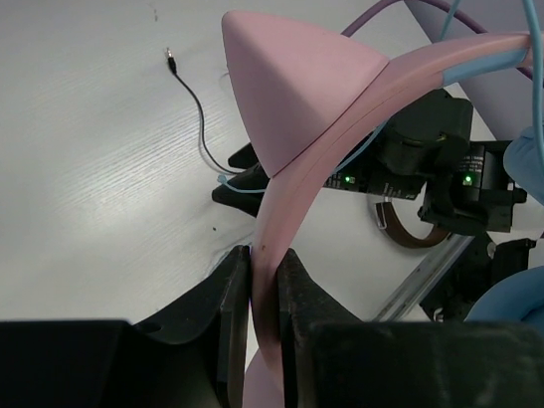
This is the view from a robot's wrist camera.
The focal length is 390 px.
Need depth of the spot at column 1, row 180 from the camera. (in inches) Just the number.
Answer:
16.2
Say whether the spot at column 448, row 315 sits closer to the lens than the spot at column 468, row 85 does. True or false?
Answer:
True.
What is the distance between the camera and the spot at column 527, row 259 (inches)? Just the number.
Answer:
18.9
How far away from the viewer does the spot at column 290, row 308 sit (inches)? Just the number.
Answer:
3.4
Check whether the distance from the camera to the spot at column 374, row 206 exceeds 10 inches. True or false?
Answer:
True.
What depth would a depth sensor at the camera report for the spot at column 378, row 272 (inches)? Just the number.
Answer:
22.3
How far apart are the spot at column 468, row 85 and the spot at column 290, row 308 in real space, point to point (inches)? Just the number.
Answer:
31.2
